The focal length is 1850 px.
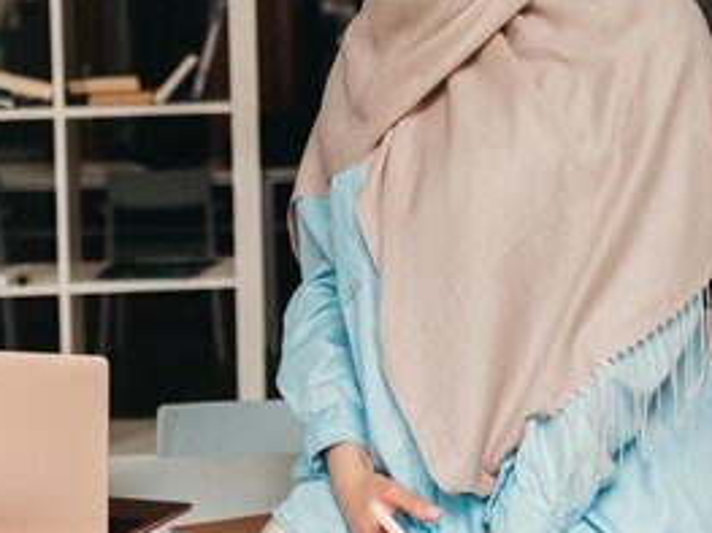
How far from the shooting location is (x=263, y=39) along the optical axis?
854 cm

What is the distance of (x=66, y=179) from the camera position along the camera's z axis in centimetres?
447

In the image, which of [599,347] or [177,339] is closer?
[599,347]

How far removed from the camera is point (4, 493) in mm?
2388

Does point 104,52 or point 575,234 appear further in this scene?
point 104,52

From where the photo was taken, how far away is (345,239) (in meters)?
2.22

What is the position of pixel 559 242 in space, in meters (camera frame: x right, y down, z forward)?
(0.23, -0.03, 2.06)

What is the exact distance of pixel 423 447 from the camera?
207 cm

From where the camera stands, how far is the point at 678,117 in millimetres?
2039

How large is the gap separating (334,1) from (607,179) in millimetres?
6728

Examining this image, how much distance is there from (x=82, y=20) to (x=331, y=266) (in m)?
6.32

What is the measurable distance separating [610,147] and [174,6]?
6.66 m

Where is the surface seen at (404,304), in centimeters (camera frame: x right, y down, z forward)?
(6, 4, 210)

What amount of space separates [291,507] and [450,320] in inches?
12.0

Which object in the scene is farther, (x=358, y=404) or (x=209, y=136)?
(x=209, y=136)

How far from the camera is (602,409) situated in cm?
201

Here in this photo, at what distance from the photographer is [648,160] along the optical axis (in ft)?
6.66

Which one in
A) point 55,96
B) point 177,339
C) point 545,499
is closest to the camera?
point 545,499

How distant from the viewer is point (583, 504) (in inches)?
79.7

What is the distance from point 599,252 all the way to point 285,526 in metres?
0.49

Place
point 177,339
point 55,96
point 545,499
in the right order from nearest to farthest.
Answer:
1. point 545,499
2. point 55,96
3. point 177,339

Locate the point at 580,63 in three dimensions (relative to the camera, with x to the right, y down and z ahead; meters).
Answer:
(0.25, -0.23, 2.07)

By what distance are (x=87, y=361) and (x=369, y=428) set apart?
39 centimetres
